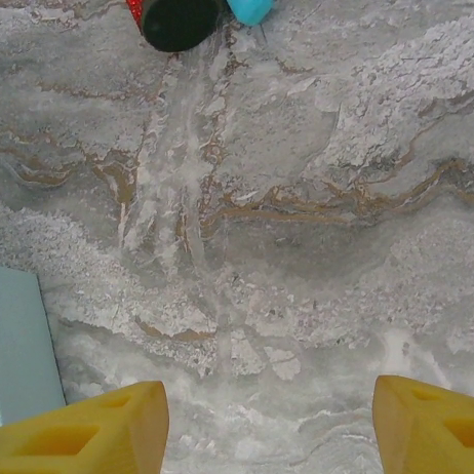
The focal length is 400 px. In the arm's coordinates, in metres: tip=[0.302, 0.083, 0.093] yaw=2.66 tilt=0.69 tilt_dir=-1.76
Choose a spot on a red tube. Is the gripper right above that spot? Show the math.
Red tube: at (181, 21)
Where the gripper would land: (312, 369)
Gap right in the picture ~ -0.052 m
Gap up in the picture ~ 0.158 m
Picture right, in the arm's axes = (cos(yaw), sin(yaw)) = (cos(2.66), sin(2.66)) = (-0.886, 0.463)
Picture up, in the arm's axes = (-sin(yaw), cos(yaw)) = (-0.463, -0.886)
Move = gap right * picture right + gap up * picture up = -0.052 * (-0.886, 0.463) + 0.158 * (-0.463, -0.886) = (-0.027, -0.164) m
Target = tip + move = (0.302, 0.083) + (-0.027, -0.164) = (0.275, -0.081) m
Length of the move = sqrt((-0.027)**2 + (-0.164)**2) = 0.166 m
Lined up (within 0.02 m)? 0.166 >= 0.02, so no
